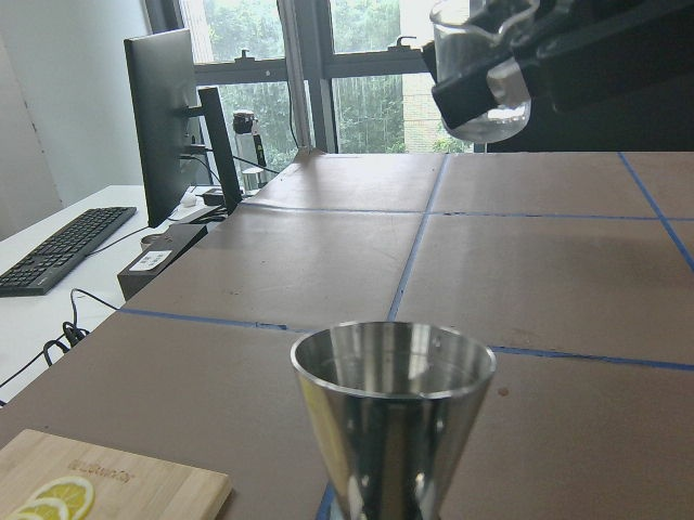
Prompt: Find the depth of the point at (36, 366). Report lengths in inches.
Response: 31.1 in.

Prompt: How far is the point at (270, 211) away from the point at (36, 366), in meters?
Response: 0.494 m.

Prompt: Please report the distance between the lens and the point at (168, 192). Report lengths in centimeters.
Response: 98.1 cm.

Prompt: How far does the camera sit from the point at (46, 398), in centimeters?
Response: 57.8 cm.

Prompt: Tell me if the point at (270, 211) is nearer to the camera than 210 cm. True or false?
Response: True.

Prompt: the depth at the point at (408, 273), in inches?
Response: 30.1 in.

